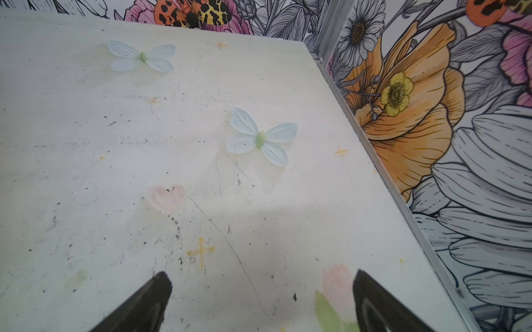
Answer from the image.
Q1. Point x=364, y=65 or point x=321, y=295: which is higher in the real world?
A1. Point x=364, y=65.

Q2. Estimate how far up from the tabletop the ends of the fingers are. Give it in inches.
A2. 3.3 inches.

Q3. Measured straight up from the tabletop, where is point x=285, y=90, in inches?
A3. 0.0 inches.

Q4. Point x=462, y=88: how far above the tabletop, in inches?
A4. 3.6 inches.

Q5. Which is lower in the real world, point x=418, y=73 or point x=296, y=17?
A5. Point x=296, y=17.

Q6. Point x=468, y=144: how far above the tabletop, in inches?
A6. 2.3 inches.

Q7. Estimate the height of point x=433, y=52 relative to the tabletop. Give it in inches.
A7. 3.8 inches.

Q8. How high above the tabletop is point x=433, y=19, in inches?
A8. 4.8 inches.

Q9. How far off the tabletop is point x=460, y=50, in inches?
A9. 4.5 inches.

